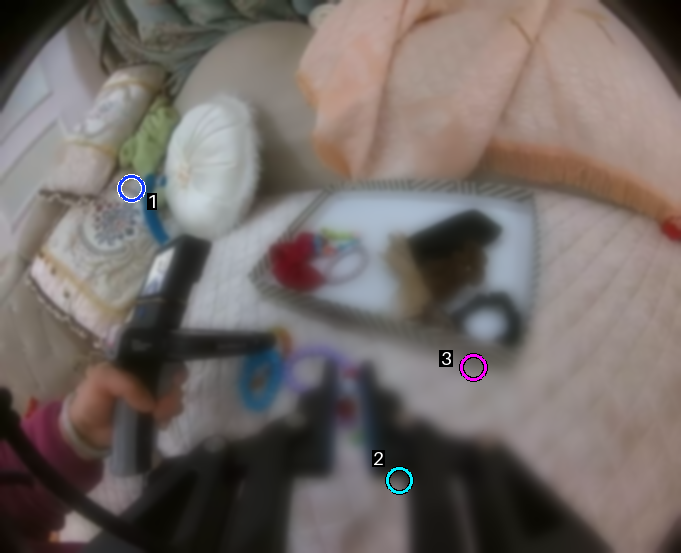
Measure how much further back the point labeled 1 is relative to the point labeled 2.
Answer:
433 mm
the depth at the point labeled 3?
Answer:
196 mm
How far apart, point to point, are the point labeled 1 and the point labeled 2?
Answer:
989 mm
